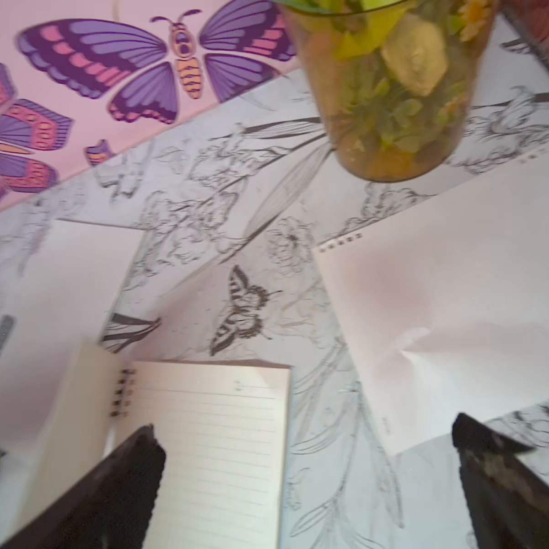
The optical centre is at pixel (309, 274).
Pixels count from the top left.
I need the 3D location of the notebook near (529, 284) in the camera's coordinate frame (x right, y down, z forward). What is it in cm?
[18.1, 1.1, 24.9]
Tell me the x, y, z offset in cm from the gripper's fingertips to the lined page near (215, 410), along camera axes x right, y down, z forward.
[-8.7, 7.4, 19.7]
